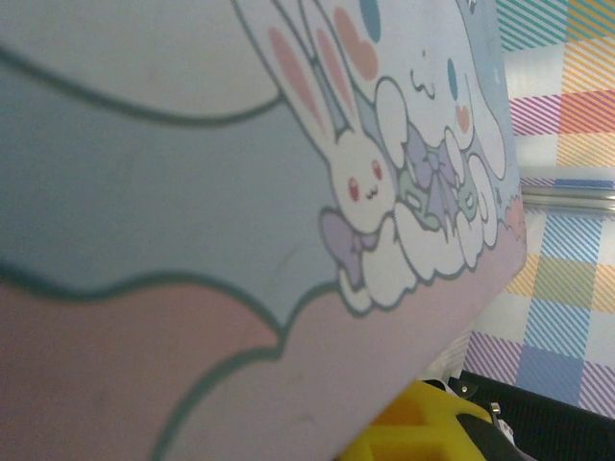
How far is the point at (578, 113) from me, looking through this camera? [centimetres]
56.5 cm

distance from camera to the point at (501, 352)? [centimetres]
67.3 cm

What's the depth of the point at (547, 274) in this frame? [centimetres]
70.1 cm

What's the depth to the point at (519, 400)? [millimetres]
458 mm

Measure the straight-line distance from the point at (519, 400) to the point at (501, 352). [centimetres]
23.4 cm

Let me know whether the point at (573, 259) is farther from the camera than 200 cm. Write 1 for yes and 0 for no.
0

